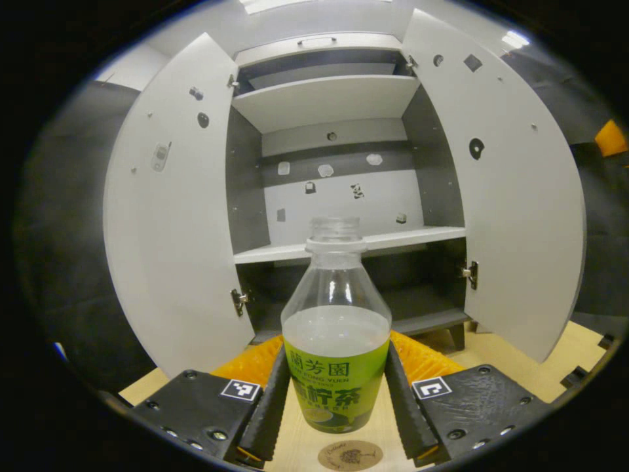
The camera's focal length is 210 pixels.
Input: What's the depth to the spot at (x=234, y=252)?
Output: approximately 0.401 m
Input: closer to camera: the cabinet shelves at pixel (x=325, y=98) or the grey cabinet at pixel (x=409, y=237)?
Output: the grey cabinet
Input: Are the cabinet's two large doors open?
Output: Yes, both of the large doors are swung open.
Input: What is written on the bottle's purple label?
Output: The bottle's label is green rather than purple, and it has Chinese characters on it.
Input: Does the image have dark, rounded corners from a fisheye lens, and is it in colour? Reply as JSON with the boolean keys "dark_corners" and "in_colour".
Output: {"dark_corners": true, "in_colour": true}
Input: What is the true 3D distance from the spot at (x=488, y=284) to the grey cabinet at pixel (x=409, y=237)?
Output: approximately 0.168 m
